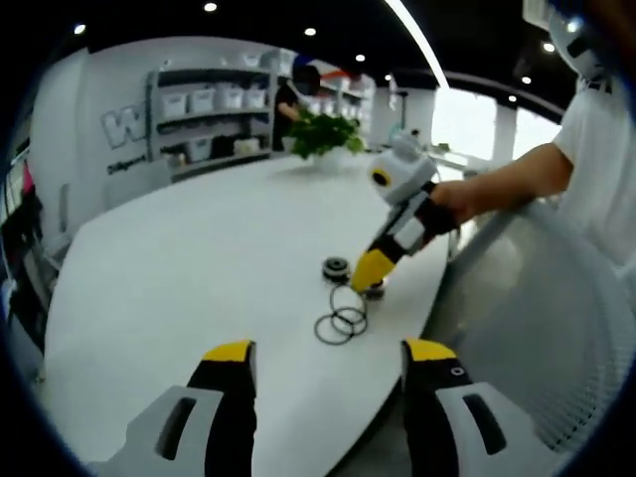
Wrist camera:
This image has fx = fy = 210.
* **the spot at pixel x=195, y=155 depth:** 1.85 m
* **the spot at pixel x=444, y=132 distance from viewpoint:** 3.80 m
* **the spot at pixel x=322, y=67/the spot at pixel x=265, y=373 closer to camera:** the spot at pixel x=265, y=373
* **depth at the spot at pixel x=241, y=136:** 2.48 m
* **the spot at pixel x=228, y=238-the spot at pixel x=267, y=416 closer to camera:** the spot at pixel x=267, y=416
